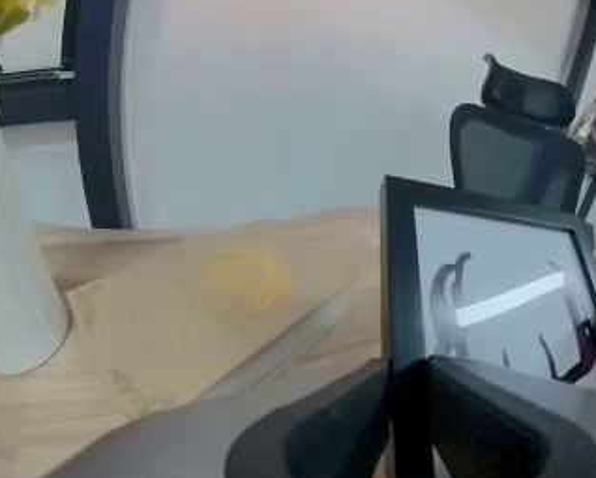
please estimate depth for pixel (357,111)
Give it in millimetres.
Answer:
748 millimetres from the camera.
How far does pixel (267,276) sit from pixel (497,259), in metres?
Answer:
About 0.195 metres.
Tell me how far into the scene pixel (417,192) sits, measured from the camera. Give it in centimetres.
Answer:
Around 13.7 centimetres.
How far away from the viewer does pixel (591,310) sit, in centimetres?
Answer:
Looks like 10.3 centimetres.
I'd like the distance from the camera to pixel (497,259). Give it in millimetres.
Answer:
It's 123 millimetres away.
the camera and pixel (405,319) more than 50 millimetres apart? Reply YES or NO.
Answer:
YES
